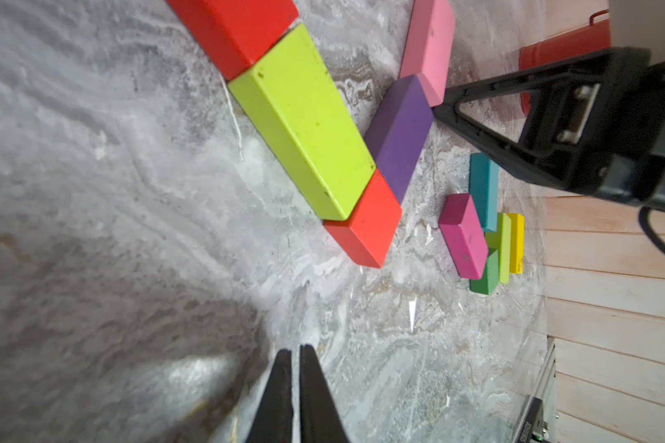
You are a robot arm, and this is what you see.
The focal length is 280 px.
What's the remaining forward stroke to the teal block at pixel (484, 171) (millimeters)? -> 151
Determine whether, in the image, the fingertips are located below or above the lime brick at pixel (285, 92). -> below
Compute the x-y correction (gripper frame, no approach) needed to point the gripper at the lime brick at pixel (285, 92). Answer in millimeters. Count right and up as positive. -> [-3, 77]
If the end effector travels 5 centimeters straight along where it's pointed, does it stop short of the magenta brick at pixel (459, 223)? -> yes
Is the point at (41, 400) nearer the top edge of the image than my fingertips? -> no
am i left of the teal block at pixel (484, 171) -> yes
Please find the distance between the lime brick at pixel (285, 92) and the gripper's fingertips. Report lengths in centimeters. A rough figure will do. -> 8
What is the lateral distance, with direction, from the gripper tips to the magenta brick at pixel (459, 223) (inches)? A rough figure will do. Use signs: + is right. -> 4
